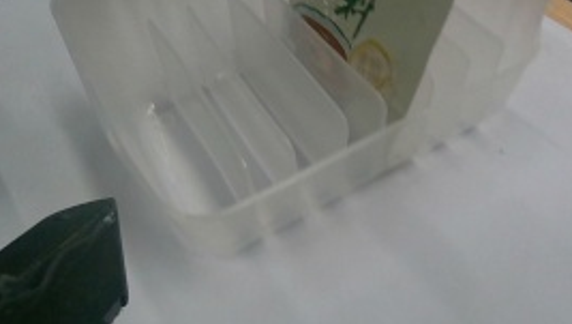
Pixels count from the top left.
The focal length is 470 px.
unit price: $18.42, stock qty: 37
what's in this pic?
A translucent plastic container with upright dividers and a green printed packet or card slotted in it sits on a white surface, with a dark gripper finger at the lower left.
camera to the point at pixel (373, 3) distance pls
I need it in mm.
224 millimeters
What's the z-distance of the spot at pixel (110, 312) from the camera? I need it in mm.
81 millimeters
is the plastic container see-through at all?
Yes, it's translucent.
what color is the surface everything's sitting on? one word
White
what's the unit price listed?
The unit price is $18.42.
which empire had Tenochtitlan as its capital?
The Aztec Empire
